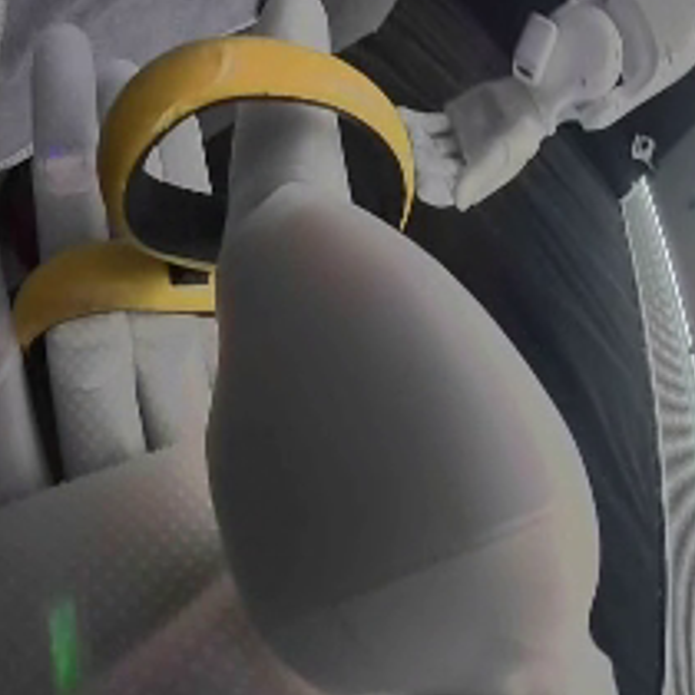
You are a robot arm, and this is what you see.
* **camera-to-point <531, 352> distance:** 1.3 metres
* **point <613, 203> observed depth:** 2.6 metres
* **3D distance between point <663, 455> and point <663, 517>:** 0.2 metres
